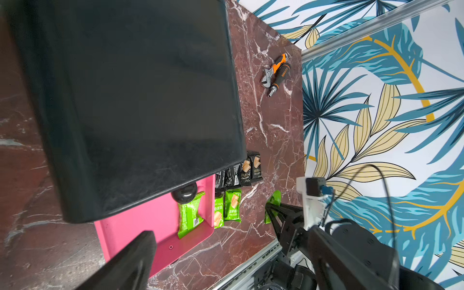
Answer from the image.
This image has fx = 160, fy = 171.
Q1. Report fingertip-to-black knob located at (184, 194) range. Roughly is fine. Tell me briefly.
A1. approx 10 centimeters

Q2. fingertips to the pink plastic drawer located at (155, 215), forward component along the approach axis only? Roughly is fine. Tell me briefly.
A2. Approx. 14 centimeters.

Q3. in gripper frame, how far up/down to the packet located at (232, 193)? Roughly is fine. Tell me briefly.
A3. You'd move 21 centimeters down.

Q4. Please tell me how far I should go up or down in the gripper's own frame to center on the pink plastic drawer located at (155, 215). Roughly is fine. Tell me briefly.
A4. Move 15 centimeters down.

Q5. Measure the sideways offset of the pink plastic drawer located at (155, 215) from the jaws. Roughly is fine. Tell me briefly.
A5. Just about 14 centimeters left.

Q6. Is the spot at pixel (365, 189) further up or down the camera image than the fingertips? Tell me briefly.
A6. In the camera image, the spot at pixel (365, 189) appears further up.

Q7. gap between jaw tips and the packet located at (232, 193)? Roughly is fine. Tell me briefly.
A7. My estimate: 34 centimeters.

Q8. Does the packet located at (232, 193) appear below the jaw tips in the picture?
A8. No.

